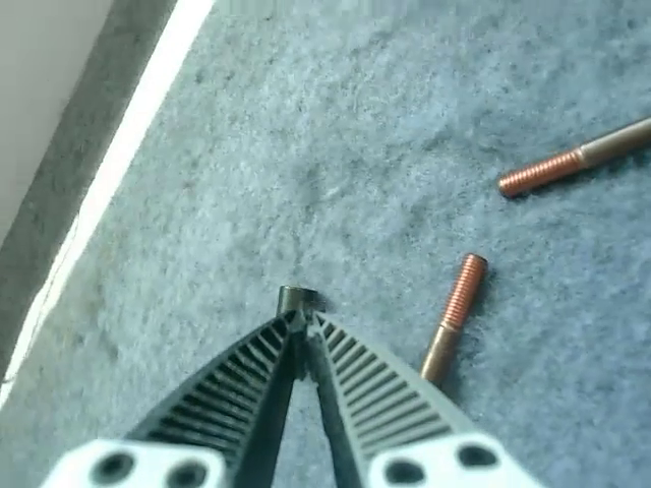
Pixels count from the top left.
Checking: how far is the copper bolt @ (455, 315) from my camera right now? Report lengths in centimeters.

17.2 centimeters

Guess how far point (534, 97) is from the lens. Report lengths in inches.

7.1 inches

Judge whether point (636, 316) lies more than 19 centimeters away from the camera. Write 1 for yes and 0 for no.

0

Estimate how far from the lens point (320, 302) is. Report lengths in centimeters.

21.6 centimeters

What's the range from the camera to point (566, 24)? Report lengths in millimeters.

178 millimeters

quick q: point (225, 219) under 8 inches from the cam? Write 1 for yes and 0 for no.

0

